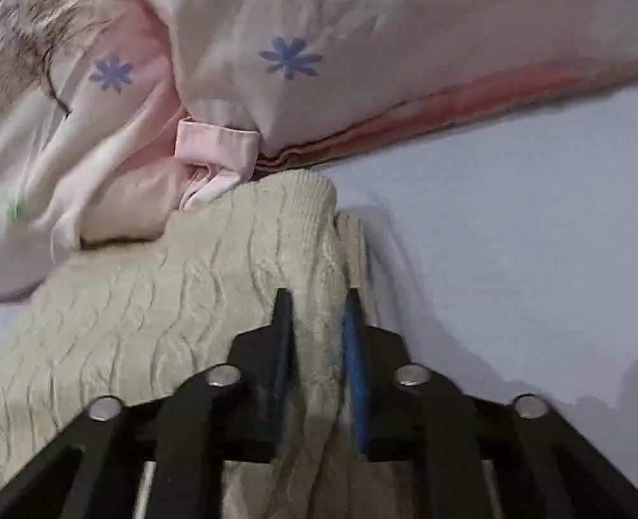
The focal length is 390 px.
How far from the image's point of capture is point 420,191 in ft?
0.578

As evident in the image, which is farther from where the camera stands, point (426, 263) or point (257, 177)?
point (257, 177)

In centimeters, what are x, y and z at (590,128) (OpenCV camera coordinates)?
(13.0, -5.7, 14.5)

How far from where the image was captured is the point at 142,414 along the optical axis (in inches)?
2.94

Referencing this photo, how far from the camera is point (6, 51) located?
158 mm

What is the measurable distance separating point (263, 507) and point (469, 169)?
0.158 meters

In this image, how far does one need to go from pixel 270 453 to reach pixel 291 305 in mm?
56

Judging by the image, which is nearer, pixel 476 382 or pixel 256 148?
pixel 476 382

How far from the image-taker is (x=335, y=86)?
16.1cm

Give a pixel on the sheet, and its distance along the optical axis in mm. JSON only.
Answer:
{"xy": [607, 204], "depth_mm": 130}

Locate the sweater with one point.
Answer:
(168, 300)

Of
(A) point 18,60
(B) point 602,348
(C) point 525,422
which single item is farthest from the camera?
(A) point 18,60

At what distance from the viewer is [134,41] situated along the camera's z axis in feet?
0.622

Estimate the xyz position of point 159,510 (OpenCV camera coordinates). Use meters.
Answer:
(-0.025, 0.040, 0.049)

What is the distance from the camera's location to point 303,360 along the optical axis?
0.369ft

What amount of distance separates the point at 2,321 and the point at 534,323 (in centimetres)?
48.9

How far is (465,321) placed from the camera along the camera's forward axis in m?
0.142

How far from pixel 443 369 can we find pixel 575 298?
5.7 cm

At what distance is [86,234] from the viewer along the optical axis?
23.6cm
